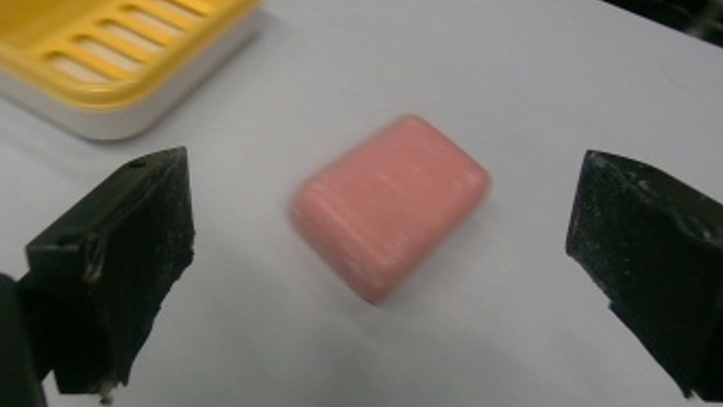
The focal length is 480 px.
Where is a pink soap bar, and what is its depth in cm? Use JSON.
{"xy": [386, 203], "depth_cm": 18.6}
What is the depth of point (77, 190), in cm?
19.6
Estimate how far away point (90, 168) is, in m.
0.20
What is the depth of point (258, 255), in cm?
19.4
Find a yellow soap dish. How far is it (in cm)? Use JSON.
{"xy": [94, 35], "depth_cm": 23.8}
